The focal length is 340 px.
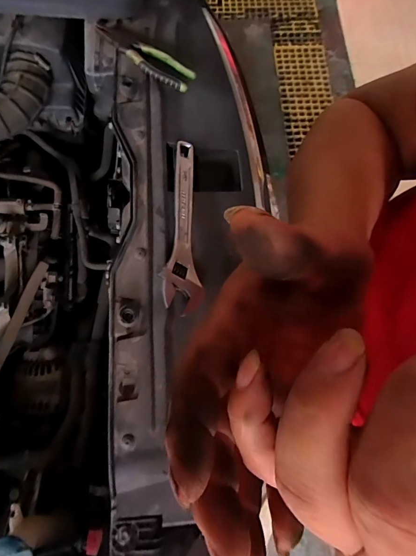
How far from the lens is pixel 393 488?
8.8 centimetres

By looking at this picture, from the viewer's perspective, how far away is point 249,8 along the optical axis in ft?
6.569

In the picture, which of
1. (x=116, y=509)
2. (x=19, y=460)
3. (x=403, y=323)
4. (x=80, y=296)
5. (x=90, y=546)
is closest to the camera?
(x=403, y=323)

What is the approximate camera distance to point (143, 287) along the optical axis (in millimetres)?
508

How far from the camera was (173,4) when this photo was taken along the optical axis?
0.644 metres

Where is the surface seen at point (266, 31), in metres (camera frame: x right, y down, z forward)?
(0.354, -1.507, 1.964)

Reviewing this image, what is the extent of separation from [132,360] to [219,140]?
400mm

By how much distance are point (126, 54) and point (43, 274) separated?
44.5 centimetres

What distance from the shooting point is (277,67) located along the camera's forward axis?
184.8 cm

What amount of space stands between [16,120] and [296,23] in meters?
2.079

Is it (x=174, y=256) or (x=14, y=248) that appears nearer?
(x=174, y=256)

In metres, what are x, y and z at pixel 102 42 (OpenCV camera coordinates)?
(-0.193, -0.431, 0.560)

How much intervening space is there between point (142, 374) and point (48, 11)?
65.0cm

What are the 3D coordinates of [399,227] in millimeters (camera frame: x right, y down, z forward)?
(155, -44, 294)

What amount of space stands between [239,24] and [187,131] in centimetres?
184.1

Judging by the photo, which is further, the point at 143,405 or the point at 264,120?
the point at 264,120

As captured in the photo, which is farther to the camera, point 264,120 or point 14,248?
point 264,120

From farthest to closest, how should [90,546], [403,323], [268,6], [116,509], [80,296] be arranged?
[268,6], [80,296], [90,546], [116,509], [403,323]

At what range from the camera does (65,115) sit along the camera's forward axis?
73.6 centimetres

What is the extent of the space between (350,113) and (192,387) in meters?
0.283

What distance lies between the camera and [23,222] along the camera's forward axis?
65.2cm

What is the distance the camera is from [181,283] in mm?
509

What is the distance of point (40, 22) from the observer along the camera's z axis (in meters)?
0.579
